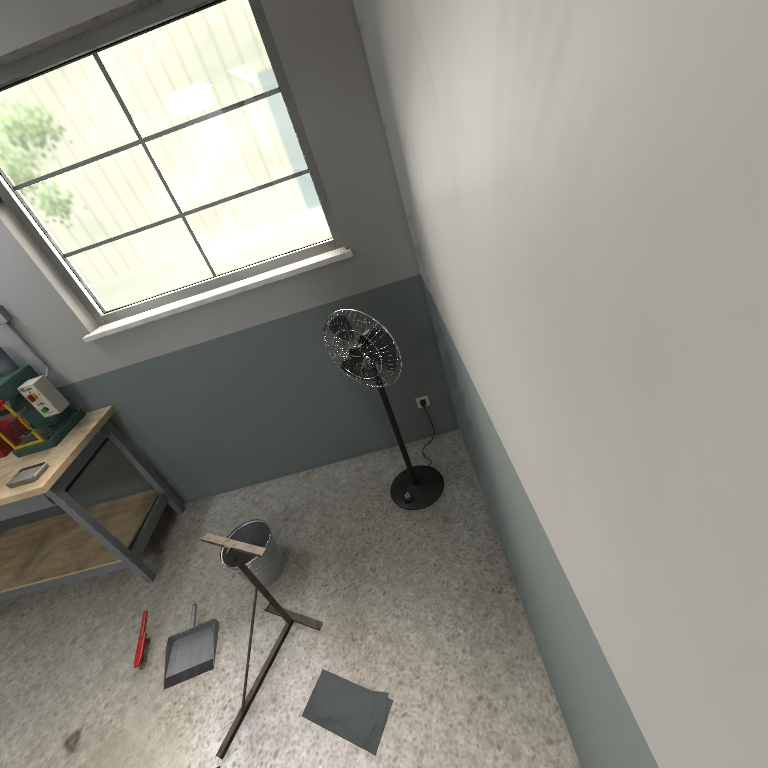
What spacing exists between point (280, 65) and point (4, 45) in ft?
3.307

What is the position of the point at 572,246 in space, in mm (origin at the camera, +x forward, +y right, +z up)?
(306, 146, 106)

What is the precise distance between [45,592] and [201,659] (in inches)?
57.43

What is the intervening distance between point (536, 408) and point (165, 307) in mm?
2117

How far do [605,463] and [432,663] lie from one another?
1613mm

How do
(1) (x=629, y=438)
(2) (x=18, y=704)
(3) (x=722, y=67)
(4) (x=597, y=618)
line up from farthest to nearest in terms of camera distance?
(2) (x=18, y=704)
(4) (x=597, y=618)
(1) (x=629, y=438)
(3) (x=722, y=67)

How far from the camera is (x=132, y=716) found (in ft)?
5.765

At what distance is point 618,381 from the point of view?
295 mm

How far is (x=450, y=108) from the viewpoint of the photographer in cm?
54.4

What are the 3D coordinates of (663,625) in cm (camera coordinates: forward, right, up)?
(33.9, 23.9, -20.7)

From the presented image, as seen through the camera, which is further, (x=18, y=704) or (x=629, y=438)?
(x=18, y=704)

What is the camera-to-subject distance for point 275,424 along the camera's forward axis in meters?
2.522

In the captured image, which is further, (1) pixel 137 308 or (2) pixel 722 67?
(1) pixel 137 308

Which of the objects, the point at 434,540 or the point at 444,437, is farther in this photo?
the point at 444,437

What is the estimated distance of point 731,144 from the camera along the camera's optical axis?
15.3 centimetres

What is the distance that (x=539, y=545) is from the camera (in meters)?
0.838

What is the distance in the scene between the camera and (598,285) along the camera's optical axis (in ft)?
0.930

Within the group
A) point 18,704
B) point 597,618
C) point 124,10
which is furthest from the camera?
point 18,704

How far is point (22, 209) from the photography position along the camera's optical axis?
1858 mm

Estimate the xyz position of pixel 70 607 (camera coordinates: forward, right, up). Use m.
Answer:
(2.369, -1.879, -1.339)

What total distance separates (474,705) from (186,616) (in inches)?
59.84

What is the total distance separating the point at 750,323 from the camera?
0.548ft

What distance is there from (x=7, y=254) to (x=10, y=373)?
24.29 inches
